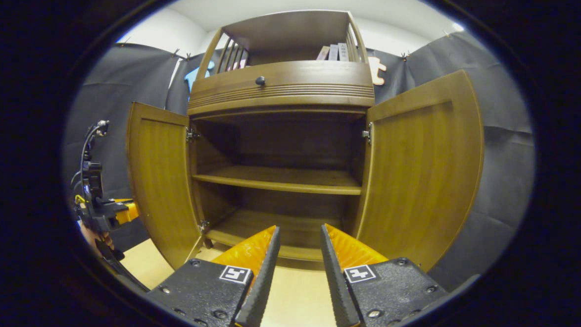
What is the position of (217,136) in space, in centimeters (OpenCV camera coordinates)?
(-29.3, -12.4, 57.7)

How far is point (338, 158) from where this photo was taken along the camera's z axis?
0.650 meters

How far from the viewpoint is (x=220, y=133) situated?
0.599 m

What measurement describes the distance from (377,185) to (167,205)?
0.537 m

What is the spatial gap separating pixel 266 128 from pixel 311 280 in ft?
2.370

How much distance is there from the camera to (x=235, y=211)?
748 mm

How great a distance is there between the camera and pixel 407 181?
0.606 ft

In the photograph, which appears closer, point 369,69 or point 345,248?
point 345,248

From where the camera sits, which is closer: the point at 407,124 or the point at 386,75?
the point at 407,124

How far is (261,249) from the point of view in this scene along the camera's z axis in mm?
105

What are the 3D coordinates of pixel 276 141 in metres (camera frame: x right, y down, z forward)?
(-0.060, -0.107, 0.691)

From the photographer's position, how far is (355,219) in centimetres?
39.9

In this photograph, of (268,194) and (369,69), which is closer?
(369,69)

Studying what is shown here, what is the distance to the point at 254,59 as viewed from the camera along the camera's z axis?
744mm

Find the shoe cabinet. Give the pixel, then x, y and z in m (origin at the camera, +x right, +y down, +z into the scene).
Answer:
(282, 97), at (-0.021, -0.181, 0.355)

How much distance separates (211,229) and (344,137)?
712 mm

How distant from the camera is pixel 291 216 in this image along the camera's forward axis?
0.740 meters

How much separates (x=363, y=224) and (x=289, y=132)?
50.6 centimetres
